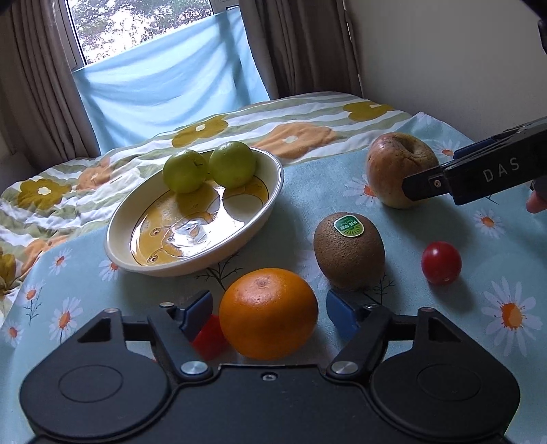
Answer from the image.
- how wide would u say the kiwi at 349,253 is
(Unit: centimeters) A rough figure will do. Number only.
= 5
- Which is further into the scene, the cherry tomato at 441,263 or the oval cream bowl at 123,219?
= oval cream bowl
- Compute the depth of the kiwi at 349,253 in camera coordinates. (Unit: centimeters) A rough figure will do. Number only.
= 16
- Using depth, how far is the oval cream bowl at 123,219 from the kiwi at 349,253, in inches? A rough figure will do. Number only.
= 10
